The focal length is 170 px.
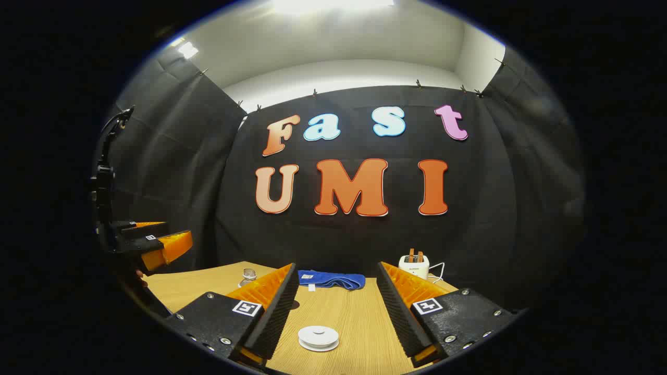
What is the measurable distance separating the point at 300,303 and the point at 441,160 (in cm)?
92.9

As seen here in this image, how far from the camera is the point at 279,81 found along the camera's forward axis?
1.287 m

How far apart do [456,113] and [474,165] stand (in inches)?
16.61

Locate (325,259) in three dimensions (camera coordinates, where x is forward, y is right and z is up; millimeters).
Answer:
(749, -47, -372)

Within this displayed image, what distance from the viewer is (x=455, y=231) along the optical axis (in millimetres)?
601

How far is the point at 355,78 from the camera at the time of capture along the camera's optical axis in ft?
3.683

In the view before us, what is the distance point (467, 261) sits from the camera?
1.778ft

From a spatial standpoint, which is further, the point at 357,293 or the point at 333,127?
the point at 333,127

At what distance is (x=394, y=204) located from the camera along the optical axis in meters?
0.712

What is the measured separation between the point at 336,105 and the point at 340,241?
96.1cm

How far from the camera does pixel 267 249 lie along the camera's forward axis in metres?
0.812

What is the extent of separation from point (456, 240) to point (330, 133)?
0.945 m

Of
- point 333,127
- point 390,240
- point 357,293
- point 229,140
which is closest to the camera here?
point 357,293

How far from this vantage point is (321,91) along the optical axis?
111.8cm

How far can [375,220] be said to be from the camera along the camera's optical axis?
726 millimetres

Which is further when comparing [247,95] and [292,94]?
[247,95]

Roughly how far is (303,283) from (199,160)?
3.379 ft

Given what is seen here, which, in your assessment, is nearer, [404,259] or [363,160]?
[404,259]

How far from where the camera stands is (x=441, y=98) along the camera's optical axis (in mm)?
796

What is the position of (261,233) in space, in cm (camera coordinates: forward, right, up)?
(84.0, -41.4, -26.2)

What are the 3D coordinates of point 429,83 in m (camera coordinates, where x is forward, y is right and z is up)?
(0.968, 0.832, 1.081)

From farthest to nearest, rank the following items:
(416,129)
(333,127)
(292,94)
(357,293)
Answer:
(292,94), (333,127), (416,129), (357,293)

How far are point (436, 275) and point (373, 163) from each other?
71.1 centimetres
